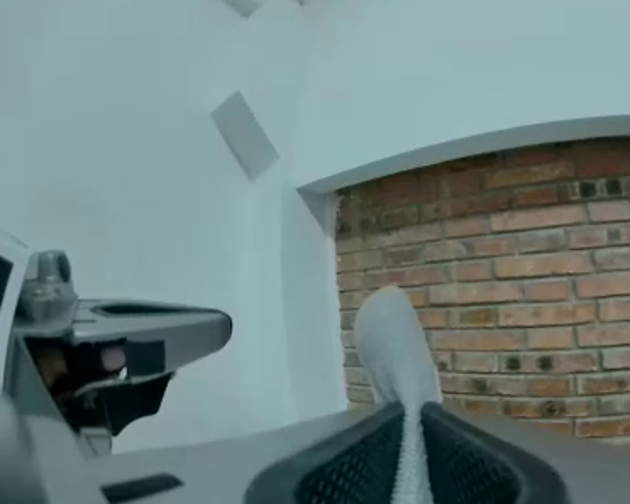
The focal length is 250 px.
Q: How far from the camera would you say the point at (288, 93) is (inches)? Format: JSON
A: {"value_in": 31.4}
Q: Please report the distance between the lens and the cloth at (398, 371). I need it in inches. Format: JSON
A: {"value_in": 4.2}
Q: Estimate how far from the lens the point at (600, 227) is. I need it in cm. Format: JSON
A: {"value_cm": 33.3}
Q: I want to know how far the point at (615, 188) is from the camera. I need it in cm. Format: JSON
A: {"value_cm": 31.1}
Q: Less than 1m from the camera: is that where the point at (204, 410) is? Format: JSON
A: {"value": true}
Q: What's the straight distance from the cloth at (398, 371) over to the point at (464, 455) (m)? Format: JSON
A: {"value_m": 0.053}
